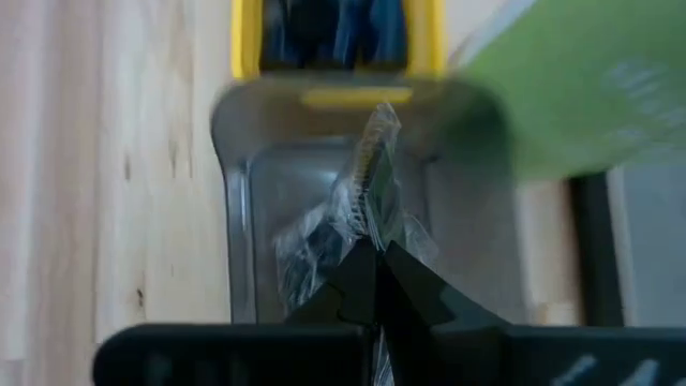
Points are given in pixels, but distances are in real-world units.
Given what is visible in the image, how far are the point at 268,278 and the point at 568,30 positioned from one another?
20.3 cm

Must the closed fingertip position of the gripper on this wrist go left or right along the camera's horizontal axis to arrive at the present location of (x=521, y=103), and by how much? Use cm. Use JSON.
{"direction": "right", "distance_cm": 7.4}

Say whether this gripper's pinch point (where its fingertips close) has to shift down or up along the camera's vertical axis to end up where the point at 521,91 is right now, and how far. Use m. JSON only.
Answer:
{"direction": "up", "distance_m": 0.067}

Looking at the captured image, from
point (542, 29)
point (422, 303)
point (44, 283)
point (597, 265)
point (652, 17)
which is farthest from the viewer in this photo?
point (597, 265)

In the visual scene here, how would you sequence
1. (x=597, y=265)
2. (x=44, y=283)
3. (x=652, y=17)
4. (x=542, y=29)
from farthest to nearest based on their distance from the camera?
(x=597, y=265) → (x=44, y=283) → (x=542, y=29) → (x=652, y=17)

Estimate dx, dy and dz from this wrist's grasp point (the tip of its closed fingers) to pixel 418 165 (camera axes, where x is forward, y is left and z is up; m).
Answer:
(0.139, -0.043, 0.039)

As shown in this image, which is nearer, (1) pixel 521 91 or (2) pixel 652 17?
(2) pixel 652 17

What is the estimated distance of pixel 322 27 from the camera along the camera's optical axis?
21.4cm

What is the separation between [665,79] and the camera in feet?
0.364

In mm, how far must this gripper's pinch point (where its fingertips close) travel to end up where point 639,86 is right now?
107

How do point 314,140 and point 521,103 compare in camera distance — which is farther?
point 314,140

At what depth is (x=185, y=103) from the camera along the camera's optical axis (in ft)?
0.758

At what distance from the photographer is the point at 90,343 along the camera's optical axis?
0.665ft

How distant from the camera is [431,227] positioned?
0.248 m

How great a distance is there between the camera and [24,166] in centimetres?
20.7

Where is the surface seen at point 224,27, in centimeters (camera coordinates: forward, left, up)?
(24.6, 8.5, 12.0)

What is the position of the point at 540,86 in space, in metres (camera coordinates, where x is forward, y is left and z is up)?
(0.151, -0.086, 0.047)

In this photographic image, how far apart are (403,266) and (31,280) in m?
0.231

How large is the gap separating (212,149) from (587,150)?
212 mm

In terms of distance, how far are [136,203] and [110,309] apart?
65 millimetres

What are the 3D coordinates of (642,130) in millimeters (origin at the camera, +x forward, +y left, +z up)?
(132, -115, 25)

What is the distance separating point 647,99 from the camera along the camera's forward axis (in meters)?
0.119

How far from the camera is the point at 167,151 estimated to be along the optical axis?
0.225 metres

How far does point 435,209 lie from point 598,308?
0.153 metres

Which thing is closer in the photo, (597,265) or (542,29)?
(542,29)

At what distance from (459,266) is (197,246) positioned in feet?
0.553

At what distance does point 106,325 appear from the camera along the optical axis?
0.206 metres
